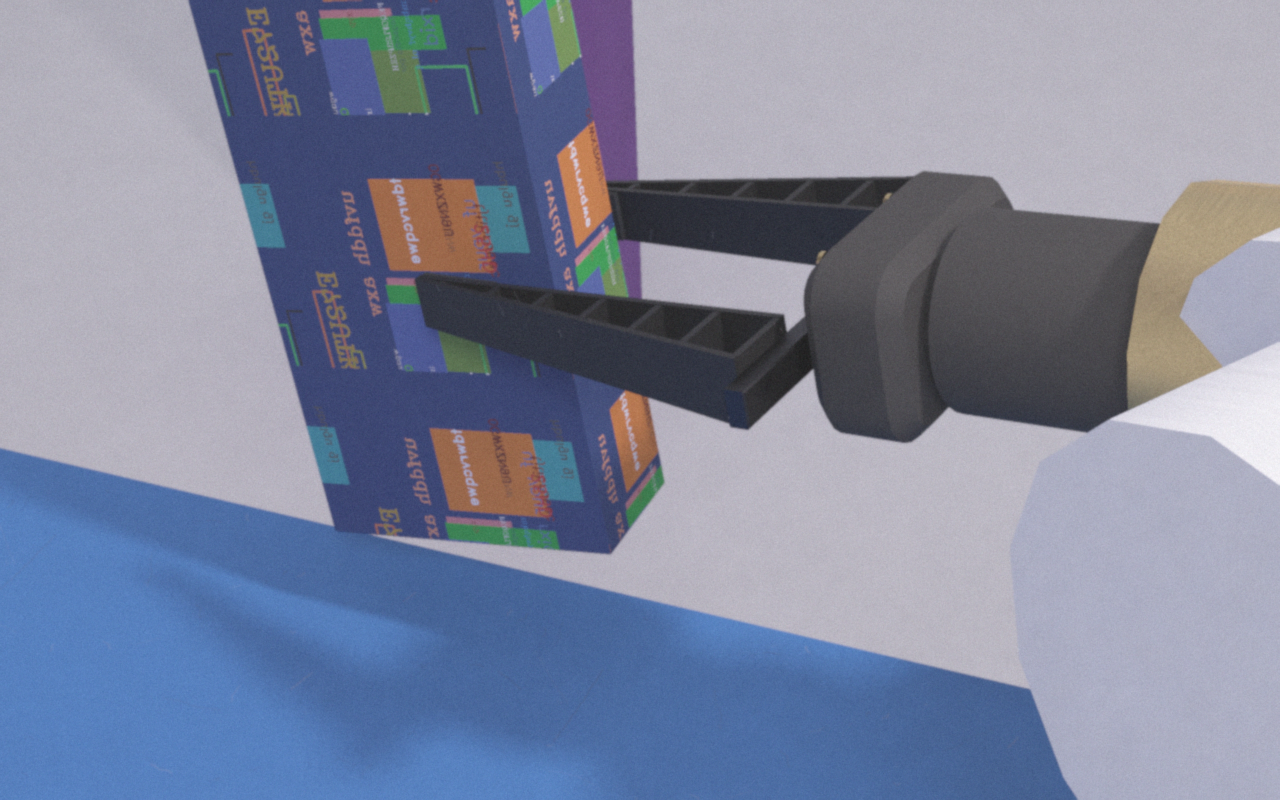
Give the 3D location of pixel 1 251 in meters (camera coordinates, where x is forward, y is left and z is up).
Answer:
(2.480, 0.693, 0.161)

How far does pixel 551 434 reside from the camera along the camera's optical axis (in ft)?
2.11

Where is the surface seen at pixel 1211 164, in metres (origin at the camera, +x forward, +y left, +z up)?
(2.555, -0.640, 0.264)

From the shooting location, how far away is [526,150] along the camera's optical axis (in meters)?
0.60

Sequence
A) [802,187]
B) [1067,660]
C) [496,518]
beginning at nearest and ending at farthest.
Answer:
1. [1067,660]
2. [802,187]
3. [496,518]

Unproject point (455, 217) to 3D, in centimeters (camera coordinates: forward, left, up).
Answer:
(61.9, 5.0, 4.9)

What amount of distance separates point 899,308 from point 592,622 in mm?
213

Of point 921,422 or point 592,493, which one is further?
point 592,493

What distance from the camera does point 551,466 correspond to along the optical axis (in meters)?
0.65

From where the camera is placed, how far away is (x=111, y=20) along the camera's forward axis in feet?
9.57

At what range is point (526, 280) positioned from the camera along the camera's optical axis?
620 mm

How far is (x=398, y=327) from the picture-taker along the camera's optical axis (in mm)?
646

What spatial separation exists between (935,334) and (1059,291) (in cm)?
3.2

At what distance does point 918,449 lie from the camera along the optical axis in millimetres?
2153

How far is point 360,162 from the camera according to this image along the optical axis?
623 millimetres

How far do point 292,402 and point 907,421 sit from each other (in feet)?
5.72

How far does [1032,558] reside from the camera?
0.36 meters

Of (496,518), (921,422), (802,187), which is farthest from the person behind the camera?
(496,518)

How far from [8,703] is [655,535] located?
1.39 m

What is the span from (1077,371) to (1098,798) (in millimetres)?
163

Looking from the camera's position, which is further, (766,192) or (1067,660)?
(766,192)

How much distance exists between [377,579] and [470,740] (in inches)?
3.16

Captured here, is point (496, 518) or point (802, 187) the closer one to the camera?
point (802, 187)
